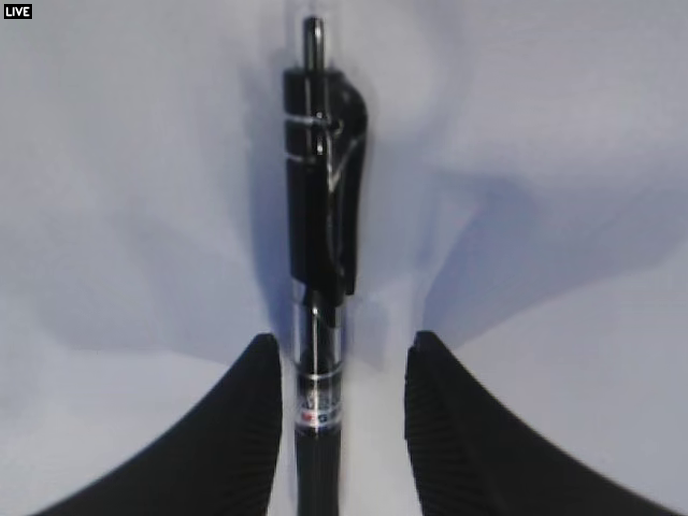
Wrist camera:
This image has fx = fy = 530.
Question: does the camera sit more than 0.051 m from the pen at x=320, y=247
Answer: yes

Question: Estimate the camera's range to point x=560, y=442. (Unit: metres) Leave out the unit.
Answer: 0.14

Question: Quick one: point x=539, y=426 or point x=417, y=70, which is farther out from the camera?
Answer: point x=539, y=426

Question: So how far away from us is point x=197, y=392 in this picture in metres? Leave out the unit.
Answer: 0.14

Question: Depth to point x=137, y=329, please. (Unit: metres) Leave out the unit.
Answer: 0.13

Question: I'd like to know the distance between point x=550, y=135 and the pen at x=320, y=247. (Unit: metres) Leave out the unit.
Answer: 0.05

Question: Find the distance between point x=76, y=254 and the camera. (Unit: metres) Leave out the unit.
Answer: 0.12

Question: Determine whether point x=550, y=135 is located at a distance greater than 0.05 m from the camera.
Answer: yes

